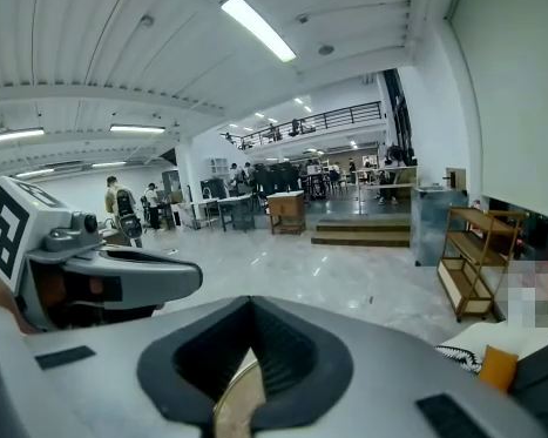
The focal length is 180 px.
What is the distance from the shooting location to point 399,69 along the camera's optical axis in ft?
7.828

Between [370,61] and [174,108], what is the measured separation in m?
3.406

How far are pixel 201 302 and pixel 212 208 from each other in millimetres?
3192

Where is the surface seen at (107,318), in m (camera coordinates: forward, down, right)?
(0.100, 0.086, -0.134)

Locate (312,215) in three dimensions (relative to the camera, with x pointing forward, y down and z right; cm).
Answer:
(342.7, -6.3, 74.9)

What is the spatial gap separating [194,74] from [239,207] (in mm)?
2695

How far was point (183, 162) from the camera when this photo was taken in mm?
4475

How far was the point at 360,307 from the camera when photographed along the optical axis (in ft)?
4.293

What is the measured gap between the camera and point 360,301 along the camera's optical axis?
1.375 meters

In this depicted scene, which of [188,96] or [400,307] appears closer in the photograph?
[400,307]

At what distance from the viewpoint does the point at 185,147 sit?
415.5 centimetres

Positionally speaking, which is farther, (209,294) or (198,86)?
(198,86)

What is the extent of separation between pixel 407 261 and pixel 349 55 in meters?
3.015

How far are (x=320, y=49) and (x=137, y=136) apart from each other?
160.93 inches

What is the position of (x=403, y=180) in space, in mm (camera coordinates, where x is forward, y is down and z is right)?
(2922, -680, 2406)

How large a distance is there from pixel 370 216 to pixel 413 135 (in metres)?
1.817

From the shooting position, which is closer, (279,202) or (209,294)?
(209,294)

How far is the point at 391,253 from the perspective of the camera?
201.7cm

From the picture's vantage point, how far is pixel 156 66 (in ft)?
4.963

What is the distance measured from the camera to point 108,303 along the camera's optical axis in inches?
3.64

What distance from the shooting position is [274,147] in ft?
15.479

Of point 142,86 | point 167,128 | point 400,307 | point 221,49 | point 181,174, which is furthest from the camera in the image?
point 181,174

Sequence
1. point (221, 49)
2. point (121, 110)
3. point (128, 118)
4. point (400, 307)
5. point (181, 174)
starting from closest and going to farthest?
point (400, 307) → point (221, 49) → point (121, 110) → point (128, 118) → point (181, 174)
